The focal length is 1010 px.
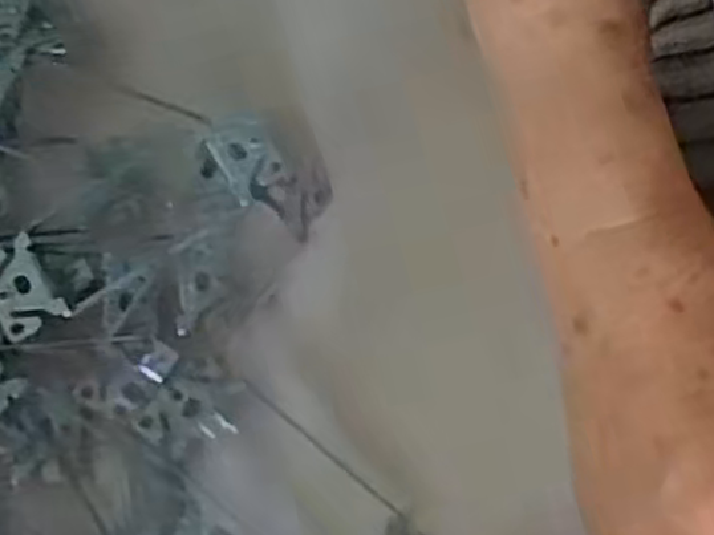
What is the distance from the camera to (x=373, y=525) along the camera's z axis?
0.338 metres

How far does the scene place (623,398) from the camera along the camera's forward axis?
0.890 feet

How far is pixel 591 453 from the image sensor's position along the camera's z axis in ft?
0.931

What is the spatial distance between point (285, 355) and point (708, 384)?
15.1 centimetres

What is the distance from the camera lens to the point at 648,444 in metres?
0.262

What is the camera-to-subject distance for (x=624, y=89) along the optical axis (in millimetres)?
291

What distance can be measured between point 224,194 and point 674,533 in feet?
0.619

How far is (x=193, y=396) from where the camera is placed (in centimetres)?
34.7

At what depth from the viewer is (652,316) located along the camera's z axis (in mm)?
269

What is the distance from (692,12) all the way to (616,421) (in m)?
0.237

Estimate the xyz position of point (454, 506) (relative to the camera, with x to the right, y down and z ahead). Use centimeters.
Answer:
(3.4, 8.0, 34.3)

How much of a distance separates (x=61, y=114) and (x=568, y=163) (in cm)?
18.7

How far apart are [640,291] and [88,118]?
0.209 m

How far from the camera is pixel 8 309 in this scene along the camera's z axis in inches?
13.61

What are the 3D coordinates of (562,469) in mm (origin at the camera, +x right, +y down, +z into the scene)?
(71, 69, 344)

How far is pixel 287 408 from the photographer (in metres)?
0.348

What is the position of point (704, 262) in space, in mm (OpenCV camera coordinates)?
(96, -2, 270)

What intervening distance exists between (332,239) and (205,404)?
73 mm
